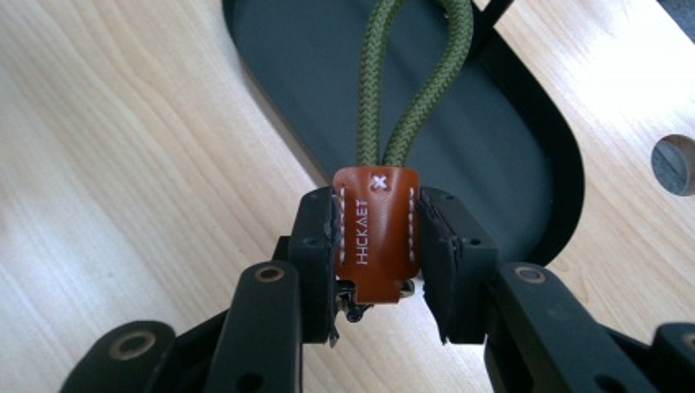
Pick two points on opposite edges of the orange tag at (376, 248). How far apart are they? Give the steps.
Actual span ≈ 3.6 cm
Edges: (375, 167), (378, 302)
Span in the image = √((378 − 375)² + (302 − 167)²) = 135 px
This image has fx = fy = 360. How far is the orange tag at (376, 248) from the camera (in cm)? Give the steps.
Depth = focal length × actual span ÷ span in the image = 360 × 3.6 ÷ 135 = 9.6 cm
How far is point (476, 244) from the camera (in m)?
0.08
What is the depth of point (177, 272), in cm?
23.0
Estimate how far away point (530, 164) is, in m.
0.26
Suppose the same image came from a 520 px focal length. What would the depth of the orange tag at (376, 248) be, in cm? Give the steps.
Depth = focal length × actual span ÷ span in the image = 520 × 3.6 ÷ 135 = 13.9 cm
